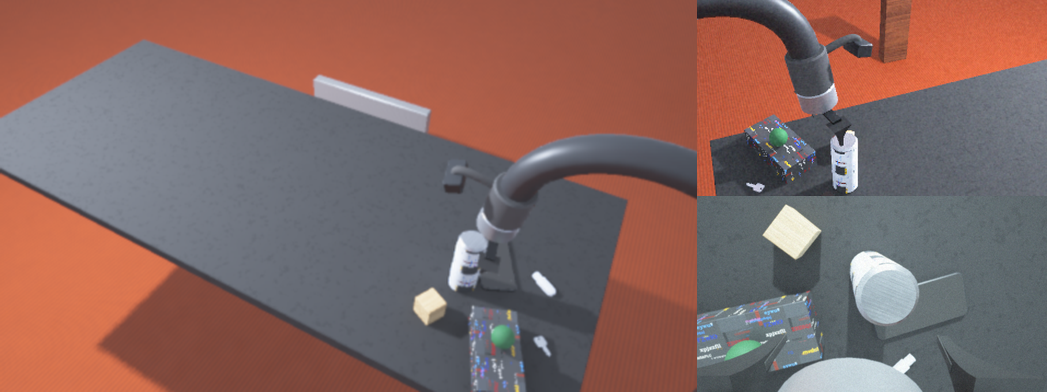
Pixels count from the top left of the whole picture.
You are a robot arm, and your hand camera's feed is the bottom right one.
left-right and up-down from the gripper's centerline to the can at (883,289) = 0.6 inches to the right; 1.1 inches up
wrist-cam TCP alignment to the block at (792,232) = 3.2 inches to the left; 2.5 inches up
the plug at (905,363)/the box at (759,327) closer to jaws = the box
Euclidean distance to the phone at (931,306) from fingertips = 7.5 inches
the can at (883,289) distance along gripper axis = 1.0 inches
